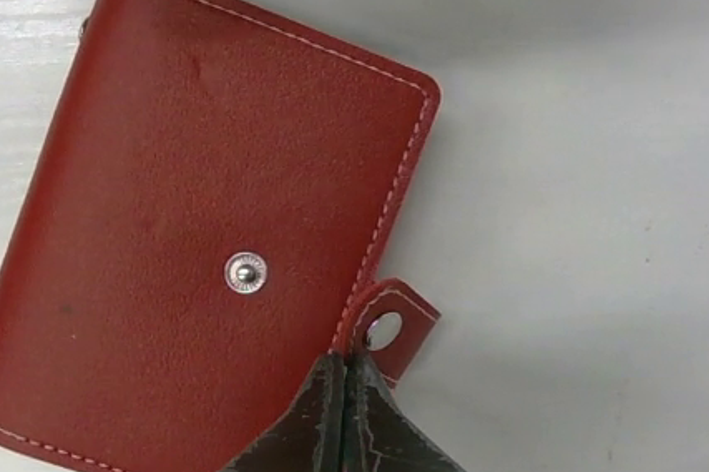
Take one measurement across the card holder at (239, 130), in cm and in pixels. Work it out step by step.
Physical size ~ 9.4 cm
Edges: (31, 189), (428, 330)
Apparent size = sqrt((428 - 31)**2 + (330 - 189)**2) = 421 px
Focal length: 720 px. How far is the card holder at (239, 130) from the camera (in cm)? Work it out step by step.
Depth = focal length * physical size / apparent size = 720 * 9.4 / 421 = 16.1 cm
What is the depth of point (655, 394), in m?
0.187
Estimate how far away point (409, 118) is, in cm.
15.2
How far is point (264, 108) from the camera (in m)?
0.148
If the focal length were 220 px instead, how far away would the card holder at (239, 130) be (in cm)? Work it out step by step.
Depth = focal length * physical size / apparent size = 220 * 9.4 / 421 = 4.9 cm
